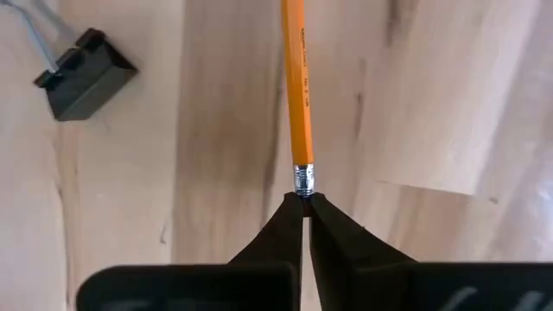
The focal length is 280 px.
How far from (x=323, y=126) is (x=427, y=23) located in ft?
0.177

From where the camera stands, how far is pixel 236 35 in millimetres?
106

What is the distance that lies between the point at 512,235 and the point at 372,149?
0.252 feet

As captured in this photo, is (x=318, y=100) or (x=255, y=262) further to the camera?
(x=318, y=100)

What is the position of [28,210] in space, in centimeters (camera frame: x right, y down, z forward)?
(-11.6, 2.5, 12.6)

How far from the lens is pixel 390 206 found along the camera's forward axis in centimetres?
12.2

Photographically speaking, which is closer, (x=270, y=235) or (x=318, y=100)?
(x=270, y=235)

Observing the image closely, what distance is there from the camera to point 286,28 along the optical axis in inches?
3.87

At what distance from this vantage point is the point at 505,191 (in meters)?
0.119

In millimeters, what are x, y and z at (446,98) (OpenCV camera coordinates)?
(65, -23, 111)

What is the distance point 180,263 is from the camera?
0.132 metres

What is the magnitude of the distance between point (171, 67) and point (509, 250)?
0.167 meters

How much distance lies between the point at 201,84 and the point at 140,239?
0.254 ft

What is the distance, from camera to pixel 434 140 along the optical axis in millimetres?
115

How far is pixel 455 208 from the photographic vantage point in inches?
4.80

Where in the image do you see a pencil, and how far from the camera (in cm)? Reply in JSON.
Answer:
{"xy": [296, 86], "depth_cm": 10.0}

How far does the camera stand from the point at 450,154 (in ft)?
0.381

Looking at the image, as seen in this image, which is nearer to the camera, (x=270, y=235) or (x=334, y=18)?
(x=270, y=235)
